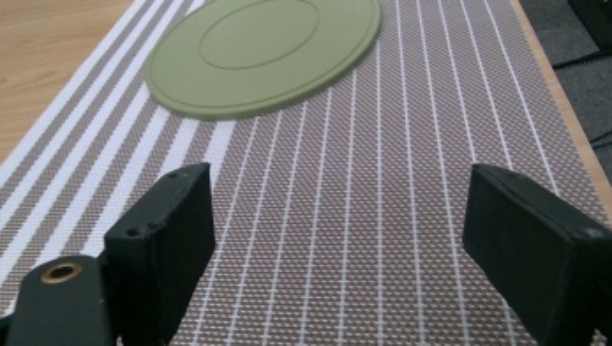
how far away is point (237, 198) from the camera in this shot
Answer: Approximately 17.2 centimeters
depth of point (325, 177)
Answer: Approximately 16.8 centimeters
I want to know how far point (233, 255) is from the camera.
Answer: Approximately 15.4 centimeters
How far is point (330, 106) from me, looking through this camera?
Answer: Approximately 19.7 centimeters
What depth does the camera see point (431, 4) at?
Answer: Approximately 23.7 centimeters
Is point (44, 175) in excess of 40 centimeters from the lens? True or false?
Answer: False
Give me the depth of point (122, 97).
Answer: Approximately 25.0 centimeters
